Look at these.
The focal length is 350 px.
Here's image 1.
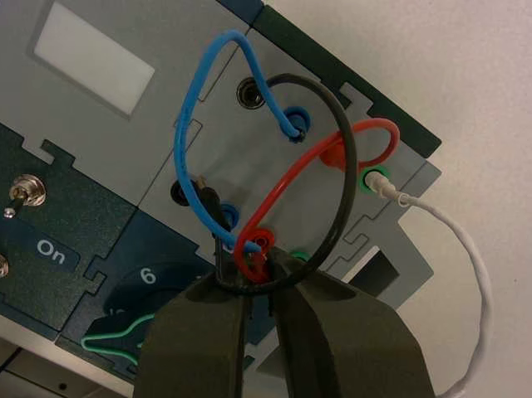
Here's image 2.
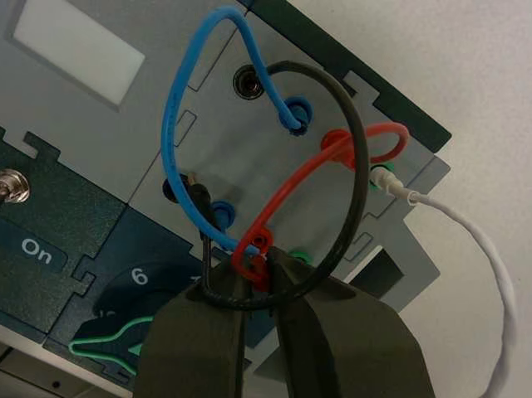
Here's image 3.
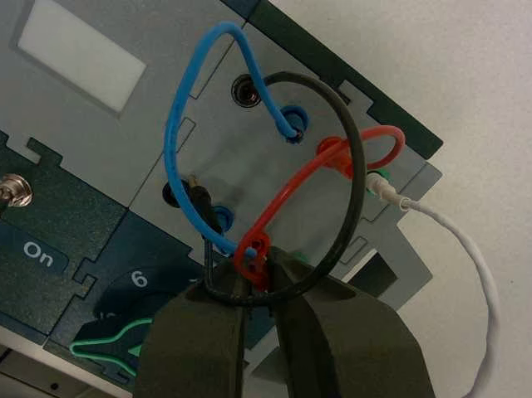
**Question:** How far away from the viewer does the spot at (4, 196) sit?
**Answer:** Depth: 15.1 centimetres.

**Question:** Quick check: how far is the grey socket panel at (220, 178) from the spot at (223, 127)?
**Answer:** The distance is about 2.3 centimetres.

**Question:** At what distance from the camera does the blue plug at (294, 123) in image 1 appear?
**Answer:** Looks like 15.7 centimetres.

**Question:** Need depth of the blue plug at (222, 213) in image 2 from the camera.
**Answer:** I'd say 16.1 centimetres.

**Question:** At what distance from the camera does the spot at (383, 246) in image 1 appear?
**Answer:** Estimated at 18.3 centimetres.

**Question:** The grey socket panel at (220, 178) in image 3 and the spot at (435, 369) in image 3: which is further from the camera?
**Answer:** The spot at (435, 369) in image 3, by depth.

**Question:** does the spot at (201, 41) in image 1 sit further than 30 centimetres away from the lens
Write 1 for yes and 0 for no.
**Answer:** 0

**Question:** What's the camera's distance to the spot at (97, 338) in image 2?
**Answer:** Its depth is about 16.3 centimetres.

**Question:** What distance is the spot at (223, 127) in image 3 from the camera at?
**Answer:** I'd estimate 15.3 centimetres.

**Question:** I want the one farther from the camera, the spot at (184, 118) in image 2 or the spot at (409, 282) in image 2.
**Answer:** That would be the spot at (409, 282) in image 2.

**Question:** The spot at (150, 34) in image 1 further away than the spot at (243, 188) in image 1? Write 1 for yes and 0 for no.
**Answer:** 0

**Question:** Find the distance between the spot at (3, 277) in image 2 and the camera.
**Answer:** I'd estimate 17.3 centimetres.

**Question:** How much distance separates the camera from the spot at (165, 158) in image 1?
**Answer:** It's roughly 16.3 centimetres from the lens.

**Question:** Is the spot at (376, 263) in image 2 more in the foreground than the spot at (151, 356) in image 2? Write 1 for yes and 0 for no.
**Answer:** 0

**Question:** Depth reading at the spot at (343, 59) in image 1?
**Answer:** Around 22.9 centimetres.

